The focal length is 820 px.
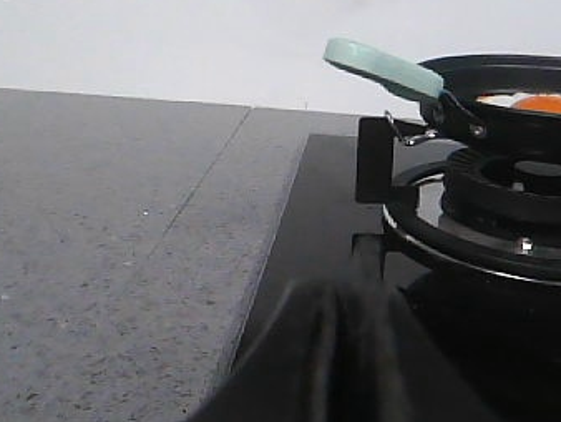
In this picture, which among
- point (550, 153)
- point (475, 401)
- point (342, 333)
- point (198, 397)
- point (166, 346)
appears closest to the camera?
point (475, 401)

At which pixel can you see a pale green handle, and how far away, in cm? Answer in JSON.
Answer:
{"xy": [384, 63], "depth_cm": 34.8}

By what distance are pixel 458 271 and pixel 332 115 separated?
336mm

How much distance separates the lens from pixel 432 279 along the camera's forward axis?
0.400 meters

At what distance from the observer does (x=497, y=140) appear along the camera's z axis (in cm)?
39.0

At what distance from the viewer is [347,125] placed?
0.691 m

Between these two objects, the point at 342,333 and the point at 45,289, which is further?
the point at 45,289

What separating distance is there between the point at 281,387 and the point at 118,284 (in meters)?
0.321

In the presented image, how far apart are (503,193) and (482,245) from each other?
0.098 ft

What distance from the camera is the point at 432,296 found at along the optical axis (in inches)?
15.13

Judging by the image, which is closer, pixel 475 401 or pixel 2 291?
pixel 475 401

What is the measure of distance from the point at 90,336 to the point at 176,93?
1.383 feet

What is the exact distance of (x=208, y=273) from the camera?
410 millimetres

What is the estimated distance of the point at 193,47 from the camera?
724 millimetres

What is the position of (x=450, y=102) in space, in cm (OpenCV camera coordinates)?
(8.3, -5.3, 39.2)

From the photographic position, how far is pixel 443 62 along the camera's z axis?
0.494 m

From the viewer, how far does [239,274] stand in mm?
409

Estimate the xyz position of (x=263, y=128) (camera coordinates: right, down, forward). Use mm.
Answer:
(-14, -67, 671)
